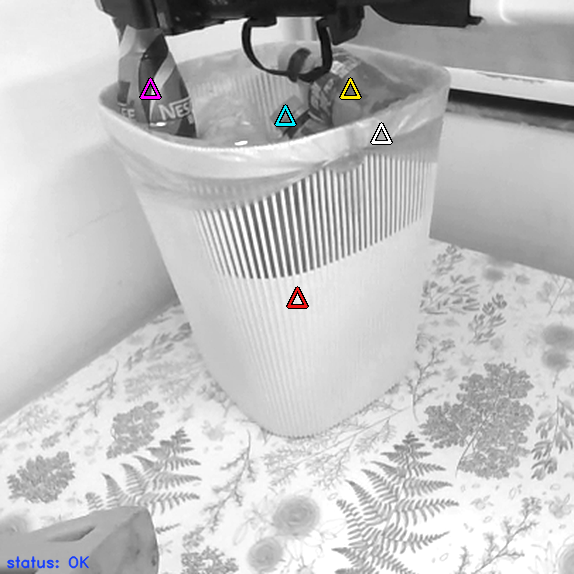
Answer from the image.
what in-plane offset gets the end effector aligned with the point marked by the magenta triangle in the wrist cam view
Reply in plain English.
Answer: Shift 16.3 centimetres to the left and 5.4 centimetres up.
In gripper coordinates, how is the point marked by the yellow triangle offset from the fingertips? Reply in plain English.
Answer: Estimate: 1.6 centimetres to the left, 5.1 centimetres up and 44.1 centimetres forward.
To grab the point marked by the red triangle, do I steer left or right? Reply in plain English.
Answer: Left, no doubt.
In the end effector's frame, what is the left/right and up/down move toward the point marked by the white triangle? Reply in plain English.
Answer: Slide 0.9 centimetres to the right and 2.7 centimetres up.
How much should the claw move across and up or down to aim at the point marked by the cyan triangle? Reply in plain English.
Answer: 7.1 centimetres to the left and 3.0 centimetres up should do it.
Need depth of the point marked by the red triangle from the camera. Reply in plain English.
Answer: Its depth is about 42.4 centimetres.
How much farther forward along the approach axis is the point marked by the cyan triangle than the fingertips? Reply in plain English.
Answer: Something like 43.4 centimetres.
